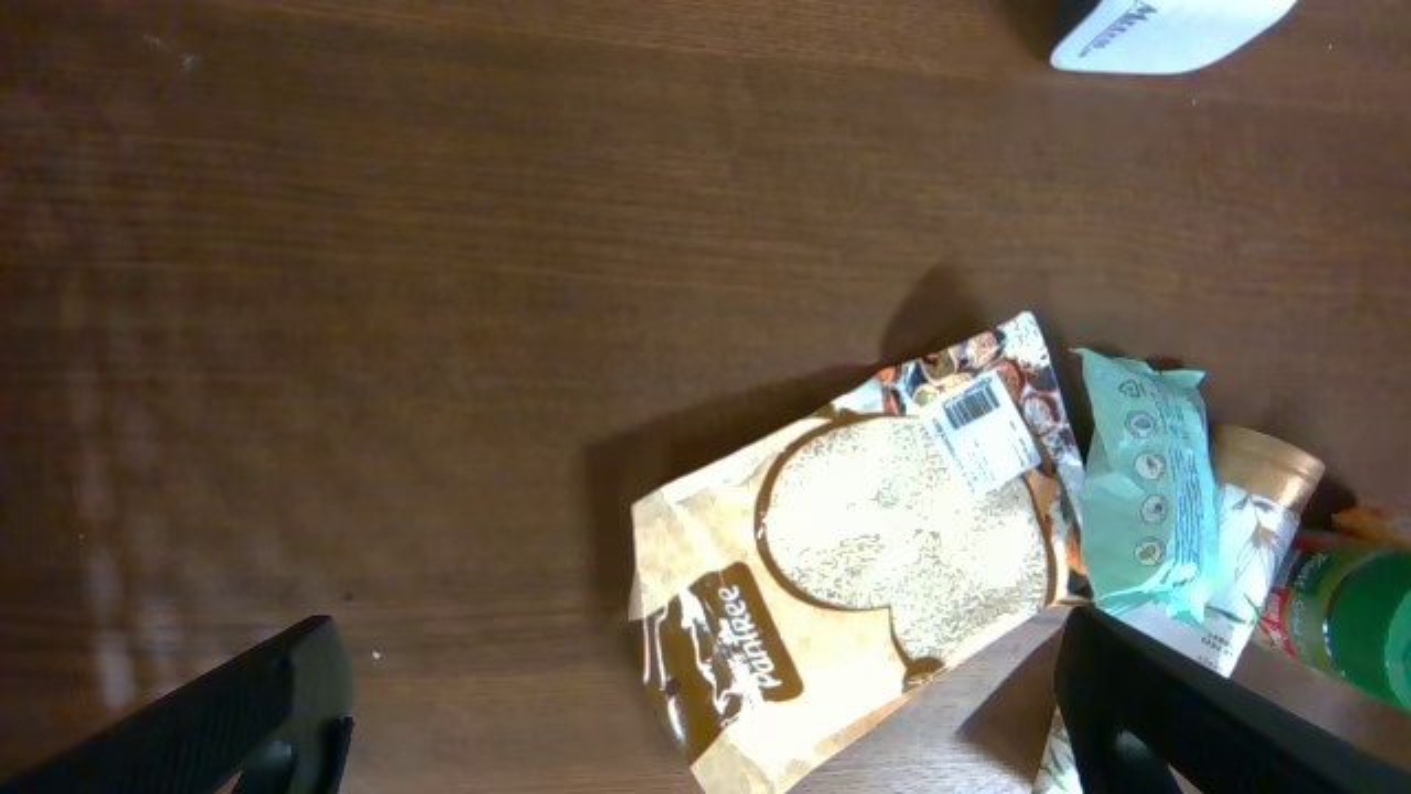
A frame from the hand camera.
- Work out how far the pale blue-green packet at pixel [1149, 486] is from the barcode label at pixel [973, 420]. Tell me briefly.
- Just about 7.7 centimeters.
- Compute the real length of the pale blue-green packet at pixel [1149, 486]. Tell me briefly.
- 10.8 centimeters end to end.
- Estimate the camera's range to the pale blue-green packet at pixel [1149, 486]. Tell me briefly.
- Depth: 30.4 centimeters.
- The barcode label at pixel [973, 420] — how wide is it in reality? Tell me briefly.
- About 3.9 centimeters.
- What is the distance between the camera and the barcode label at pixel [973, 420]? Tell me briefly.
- Depth: 33.2 centimeters.
